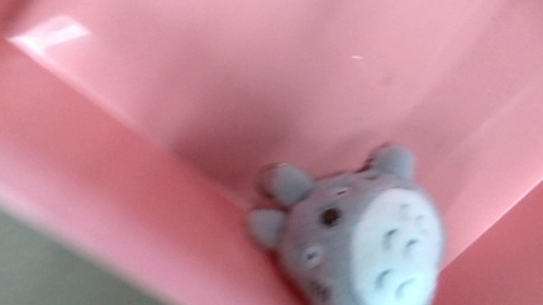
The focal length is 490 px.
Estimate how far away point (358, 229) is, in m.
0.250
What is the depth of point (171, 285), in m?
0.206
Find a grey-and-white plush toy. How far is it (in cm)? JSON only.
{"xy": [356, 238], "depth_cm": 24.8}
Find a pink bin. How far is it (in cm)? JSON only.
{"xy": [139, 20], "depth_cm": 25.0}
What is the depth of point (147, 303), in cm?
32.2
